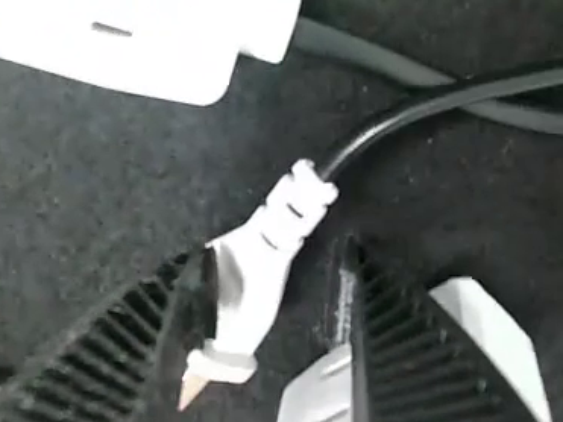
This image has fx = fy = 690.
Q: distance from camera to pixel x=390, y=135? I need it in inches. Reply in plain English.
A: The photo places pixel x=390, y=135 at a depth of 4.8 in.
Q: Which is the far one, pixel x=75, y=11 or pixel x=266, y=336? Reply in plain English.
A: Between pixel x=75, y=11 and pixel x=266, y=336, the object deeper in the scene is pixel x=266, y=336.
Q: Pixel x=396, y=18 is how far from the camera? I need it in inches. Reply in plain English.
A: The photo places pixel x=396, y=18 at a depth of 4.4 in.
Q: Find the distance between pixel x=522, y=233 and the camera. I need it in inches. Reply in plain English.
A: Pixel x=522, y=233 appears at a camera distance of 5.0 in.
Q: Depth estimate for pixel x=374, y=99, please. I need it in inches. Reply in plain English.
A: Pixel x=374, y=99 lies at roughly 4.7 in from the camera.
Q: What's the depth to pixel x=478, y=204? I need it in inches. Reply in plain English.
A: The depth of pixel x=478, y=204 is 5.0 in.
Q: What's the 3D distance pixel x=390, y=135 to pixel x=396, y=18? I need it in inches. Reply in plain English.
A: Between pixel x=390, y=135 and pixel x=396, y=18, the distance is 0.8 in.
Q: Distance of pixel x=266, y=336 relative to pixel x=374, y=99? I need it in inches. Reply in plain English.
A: Between pixel x=374, y=99 and pixel x=266, y=336, the distance is 2.1 in.
